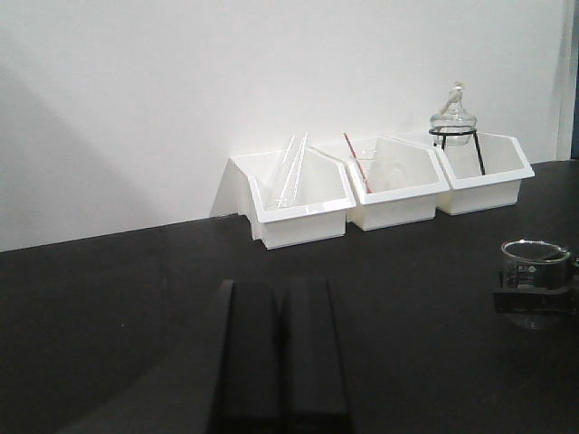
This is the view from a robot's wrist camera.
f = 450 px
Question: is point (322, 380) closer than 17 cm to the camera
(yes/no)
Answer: yes

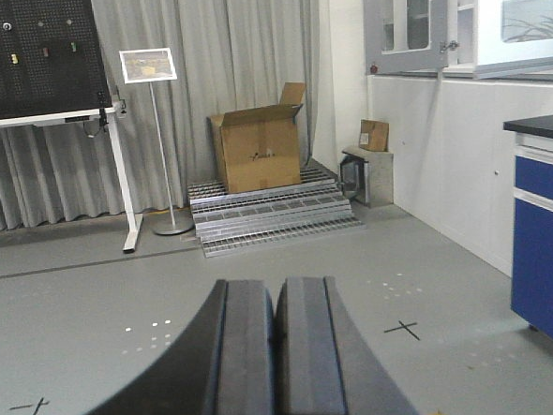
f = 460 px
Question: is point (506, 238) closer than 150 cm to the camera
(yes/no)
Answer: no

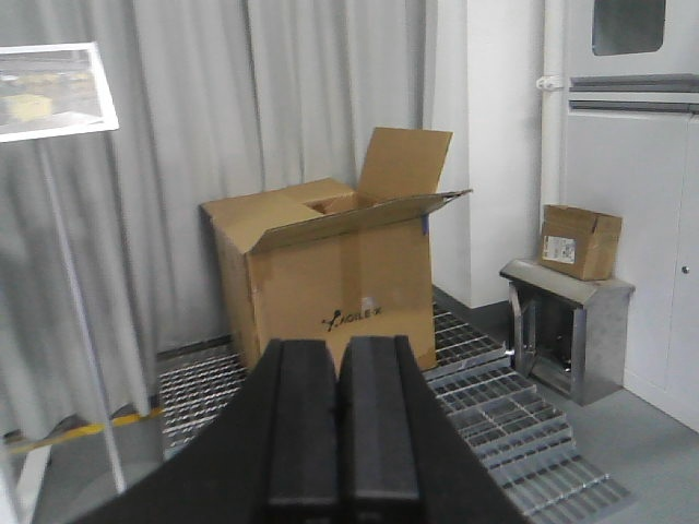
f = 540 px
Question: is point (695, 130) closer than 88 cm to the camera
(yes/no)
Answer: no

